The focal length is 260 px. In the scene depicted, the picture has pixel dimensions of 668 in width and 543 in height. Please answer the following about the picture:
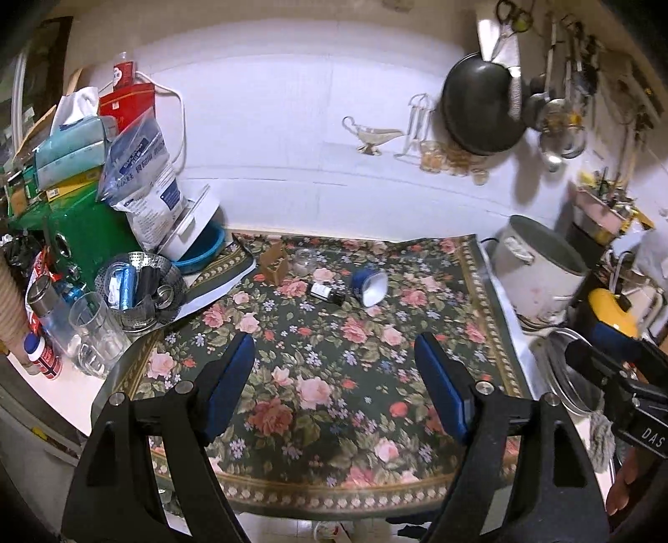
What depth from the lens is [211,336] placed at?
0.385m

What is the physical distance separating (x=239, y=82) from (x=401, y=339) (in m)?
0.582

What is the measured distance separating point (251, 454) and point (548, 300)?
587 mm

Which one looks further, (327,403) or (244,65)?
(244,65)

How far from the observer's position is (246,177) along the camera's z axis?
0.516 m

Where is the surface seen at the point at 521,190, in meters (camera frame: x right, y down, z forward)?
(0.479, -0.202, 0.508)

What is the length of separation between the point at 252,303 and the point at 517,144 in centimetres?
68.5

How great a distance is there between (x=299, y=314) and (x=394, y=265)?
0.266 meters

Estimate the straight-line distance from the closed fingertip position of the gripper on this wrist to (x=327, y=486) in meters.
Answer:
0.252

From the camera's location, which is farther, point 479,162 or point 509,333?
point 479,162

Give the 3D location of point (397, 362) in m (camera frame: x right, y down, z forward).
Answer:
(0.103, 0.152, 0.391)

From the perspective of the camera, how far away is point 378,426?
11.95 inches

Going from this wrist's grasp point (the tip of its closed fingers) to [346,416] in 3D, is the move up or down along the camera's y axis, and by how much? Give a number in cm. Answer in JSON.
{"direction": "down", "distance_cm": 16.8}

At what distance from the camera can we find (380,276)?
482 millimetres

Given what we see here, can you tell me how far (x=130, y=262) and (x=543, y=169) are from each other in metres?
0.960

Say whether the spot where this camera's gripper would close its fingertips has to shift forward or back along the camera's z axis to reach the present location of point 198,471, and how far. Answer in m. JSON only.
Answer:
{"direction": "back", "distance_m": 0.090}

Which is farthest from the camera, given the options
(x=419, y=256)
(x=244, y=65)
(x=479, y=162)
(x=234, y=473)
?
(x=419, y=256)

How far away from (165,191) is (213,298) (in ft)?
0.765

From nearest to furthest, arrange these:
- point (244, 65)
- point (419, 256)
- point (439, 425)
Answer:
point (439, 425), point (244, 65), point (419, 256)

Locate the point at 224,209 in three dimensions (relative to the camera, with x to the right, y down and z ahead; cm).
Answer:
(-26.0, -14.2, 56.0)

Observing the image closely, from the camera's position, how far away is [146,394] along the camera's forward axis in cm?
27.7

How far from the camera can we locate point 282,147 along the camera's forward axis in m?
0.478

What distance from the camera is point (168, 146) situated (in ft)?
1.464

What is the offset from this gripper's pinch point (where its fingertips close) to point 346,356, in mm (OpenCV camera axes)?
(19, 104, 263)

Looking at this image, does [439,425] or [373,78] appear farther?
[373,78]

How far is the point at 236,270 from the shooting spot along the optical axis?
1.693ft

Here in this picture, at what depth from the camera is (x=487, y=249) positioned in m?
0.547
